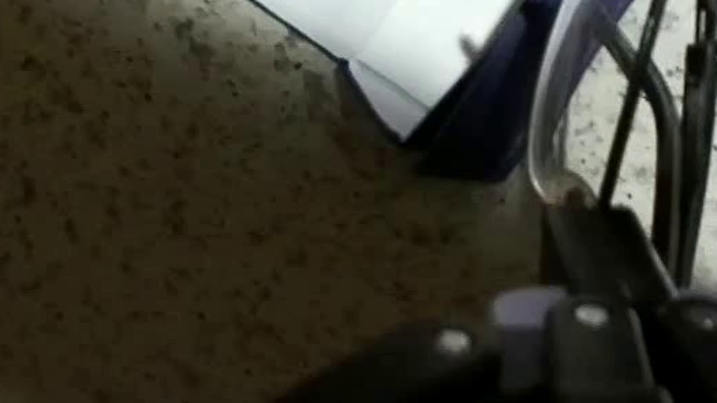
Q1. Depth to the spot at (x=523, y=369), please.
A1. ~12.5 centimeters.

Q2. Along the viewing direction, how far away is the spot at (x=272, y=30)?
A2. ~29.8 centimeters.

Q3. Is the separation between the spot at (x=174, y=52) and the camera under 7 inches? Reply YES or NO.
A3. NO.

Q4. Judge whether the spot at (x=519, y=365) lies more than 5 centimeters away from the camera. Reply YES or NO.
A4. YES.

